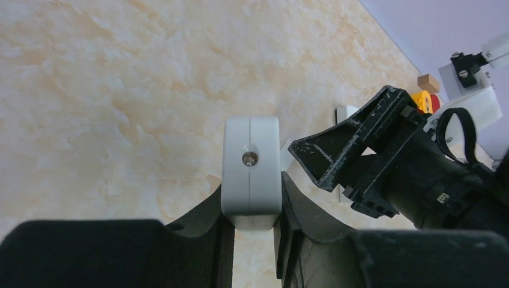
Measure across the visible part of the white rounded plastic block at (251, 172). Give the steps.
True size ≈ 2.1 cm
Endpoints: (222, 172), (280, 172)
Size in the image = 280 - 222 = 58 px
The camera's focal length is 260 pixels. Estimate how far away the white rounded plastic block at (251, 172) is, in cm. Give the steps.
Depth = focal length × true size / size in the image = 260 × 2.1 / 58 = 9.4 cm
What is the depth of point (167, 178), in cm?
26.9
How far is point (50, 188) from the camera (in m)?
0.22
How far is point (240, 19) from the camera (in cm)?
35.0
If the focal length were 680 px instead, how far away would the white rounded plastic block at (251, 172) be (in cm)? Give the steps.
Depth = focal length × true size / size in the image = 680 × 2.1 / 58 = 24.6 cm
